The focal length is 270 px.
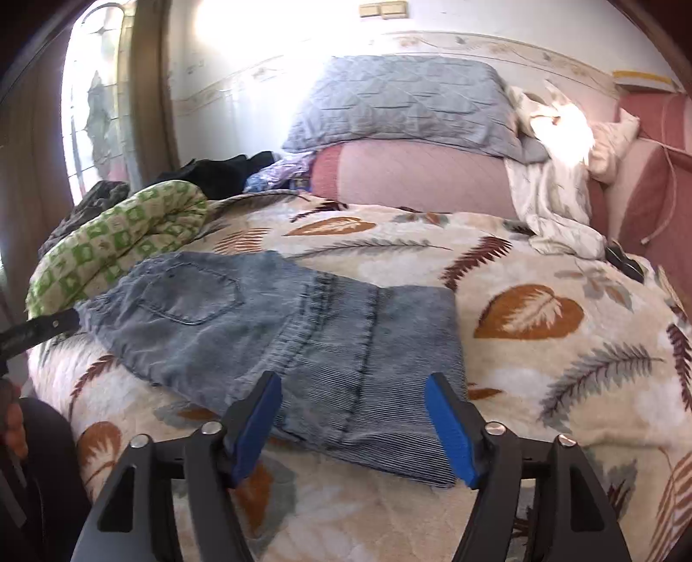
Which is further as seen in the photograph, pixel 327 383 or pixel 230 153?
pixel 230 153

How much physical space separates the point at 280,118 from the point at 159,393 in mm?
1021

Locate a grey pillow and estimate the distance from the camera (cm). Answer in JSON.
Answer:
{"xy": [402, 103], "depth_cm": 46.9}

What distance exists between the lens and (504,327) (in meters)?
0.25

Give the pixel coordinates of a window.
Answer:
(95, 100)

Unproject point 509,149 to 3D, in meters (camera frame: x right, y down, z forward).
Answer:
(0.343, -0.338, 0.427)

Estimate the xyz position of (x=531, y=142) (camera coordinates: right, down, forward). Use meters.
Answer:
(0.420, -0.379, 0.421)

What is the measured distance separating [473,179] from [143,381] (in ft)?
2.20

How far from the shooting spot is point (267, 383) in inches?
3.95

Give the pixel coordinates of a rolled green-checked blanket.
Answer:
(116, 241)

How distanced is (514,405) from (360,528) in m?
0.15

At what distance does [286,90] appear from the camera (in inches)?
29.13

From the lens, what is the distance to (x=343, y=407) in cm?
17.6

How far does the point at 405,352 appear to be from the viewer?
0.697 feet

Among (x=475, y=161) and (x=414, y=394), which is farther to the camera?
(x=475, y=161)

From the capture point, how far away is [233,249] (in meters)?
0.46

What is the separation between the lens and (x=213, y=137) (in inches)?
37.00

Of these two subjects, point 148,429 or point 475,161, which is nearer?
point 148,429

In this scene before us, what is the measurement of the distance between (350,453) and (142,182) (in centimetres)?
134.3

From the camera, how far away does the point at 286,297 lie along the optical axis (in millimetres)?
291
